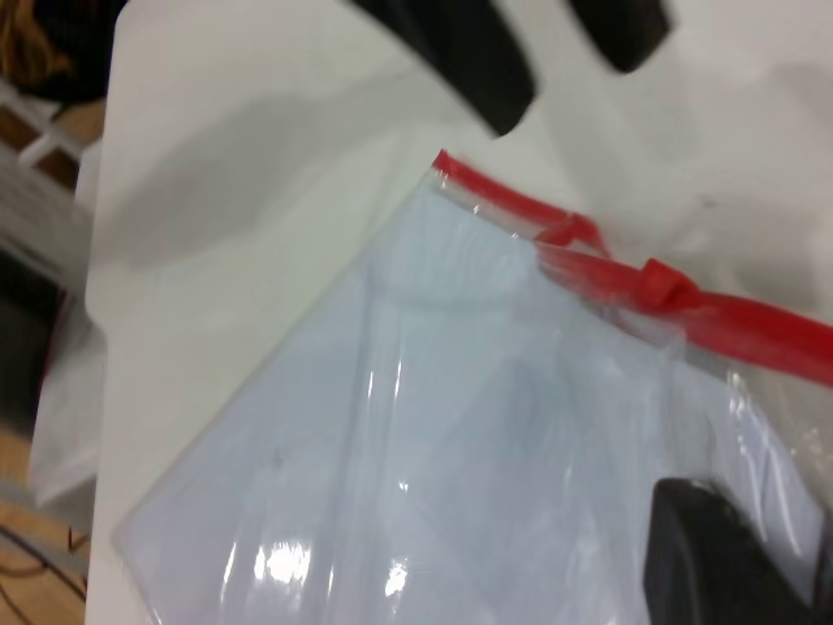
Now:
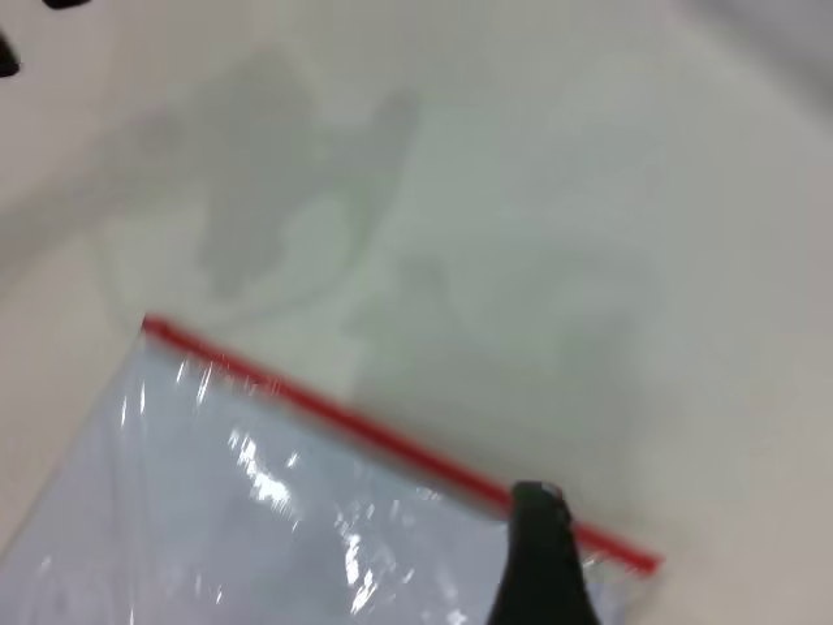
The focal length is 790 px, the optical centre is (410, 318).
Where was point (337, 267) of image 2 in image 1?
[702, 98]
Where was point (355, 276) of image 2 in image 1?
[732, 110]
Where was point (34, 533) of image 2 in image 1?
[253, 415]
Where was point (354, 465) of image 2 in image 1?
[692, 395]
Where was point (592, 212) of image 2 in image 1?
out of view
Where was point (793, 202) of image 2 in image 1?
out of view
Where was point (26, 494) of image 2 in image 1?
[254, 368]
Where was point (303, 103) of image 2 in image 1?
out of view
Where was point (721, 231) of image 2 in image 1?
out of view
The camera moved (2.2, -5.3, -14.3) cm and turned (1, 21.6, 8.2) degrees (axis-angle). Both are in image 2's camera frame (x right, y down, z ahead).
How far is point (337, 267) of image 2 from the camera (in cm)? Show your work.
Match in image 1: (702, 98)
Lens distortion: small
Corrected for the turn = (702, 98) rotated by (-1, -21.6, -8.2) degrees = (361, 108)
Parallax in y = 108 − 267 = -159 px
Pixels from centre = 108 − 318 = -210 px
Depth = (focal length × move down − pixels from centre × move ahead) ÷ parallax = (790 × (-5.3) − (-210) × (-14.3)) ÷ (-159) = (-4187 − 3003) ÷ (-159) = -7190 ÷ (-159) = 45.2 cm
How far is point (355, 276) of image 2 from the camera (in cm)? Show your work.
Match in image 1: (732, 110)
Lens distortion: small
Corrected for the turn = (732, 110) rotated by (-1, -21.6, -8.2) degrees = (389, 118)
Parallax in y = 118 − 276 = -158 px
Pixels from centre = 118 − 318 = -200 px
Depth = (focal length × move down − pixels from centre × move ahead) ÷ parallax = (790 × (-5.3) − (-200) × (-14.3)) ÷ (-158) = (-4187 − 2860) ÷ (-158) = -7047 ÷ (-158) = 44.6 cm
